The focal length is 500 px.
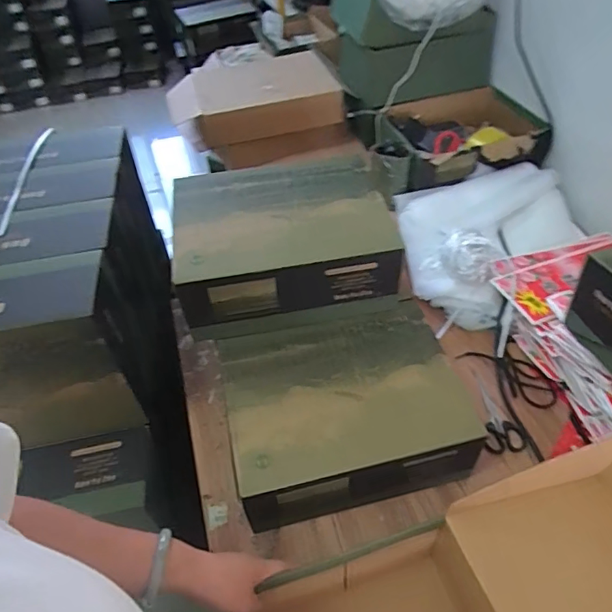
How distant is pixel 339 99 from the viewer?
4.181 ft

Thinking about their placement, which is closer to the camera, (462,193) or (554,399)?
(554,399)

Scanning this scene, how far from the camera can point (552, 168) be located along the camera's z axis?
1.107 m

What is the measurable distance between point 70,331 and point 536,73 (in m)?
1.084

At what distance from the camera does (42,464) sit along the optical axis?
739 mm

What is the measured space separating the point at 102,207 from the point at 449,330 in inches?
24.84

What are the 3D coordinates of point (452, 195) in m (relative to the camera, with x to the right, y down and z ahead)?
(0.326, -0.245, 1.103)

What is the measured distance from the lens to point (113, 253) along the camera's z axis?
73.0cm

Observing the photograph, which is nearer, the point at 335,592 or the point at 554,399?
the point at 335,592

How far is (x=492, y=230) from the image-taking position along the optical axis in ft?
3.448

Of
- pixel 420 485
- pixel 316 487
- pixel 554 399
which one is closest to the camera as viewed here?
pixel 316 487

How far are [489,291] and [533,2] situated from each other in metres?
0.617

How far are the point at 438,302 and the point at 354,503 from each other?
1.395ft

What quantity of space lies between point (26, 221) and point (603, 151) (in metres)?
1.055

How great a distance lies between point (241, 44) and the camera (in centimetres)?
172.8

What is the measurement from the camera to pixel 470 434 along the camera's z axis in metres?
0.632

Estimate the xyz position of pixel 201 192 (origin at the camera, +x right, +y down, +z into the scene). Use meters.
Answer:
(-0.173, -0.186, 0.816)

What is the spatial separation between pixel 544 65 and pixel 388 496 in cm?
95.4

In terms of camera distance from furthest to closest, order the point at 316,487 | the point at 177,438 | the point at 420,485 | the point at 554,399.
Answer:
the point at 177,438 → the point at 554,399 → the point at 420,485 → the point at 316,487

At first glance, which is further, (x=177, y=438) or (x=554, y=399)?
(x=177, y=438)

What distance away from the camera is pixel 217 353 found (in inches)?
36.28

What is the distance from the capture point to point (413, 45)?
1161mm

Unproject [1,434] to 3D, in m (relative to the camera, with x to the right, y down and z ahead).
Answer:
(-0.235, 0.100, 0.383)
